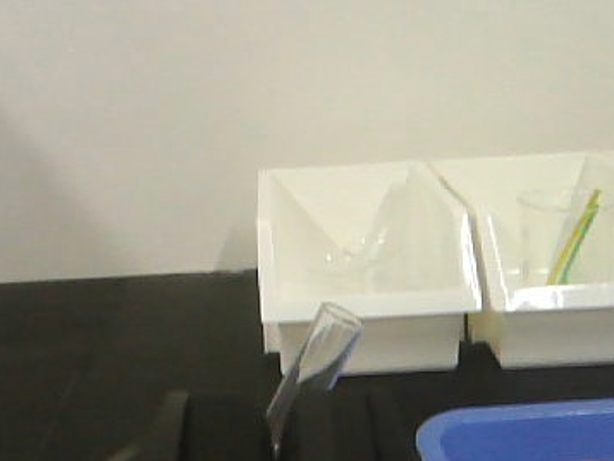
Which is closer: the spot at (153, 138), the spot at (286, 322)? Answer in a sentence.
The spot at (286, 322) is nearer the lens.

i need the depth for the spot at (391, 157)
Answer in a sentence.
The depth is 0.842 metres.

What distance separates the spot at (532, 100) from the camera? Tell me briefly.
About 0.833 metres from the camera.

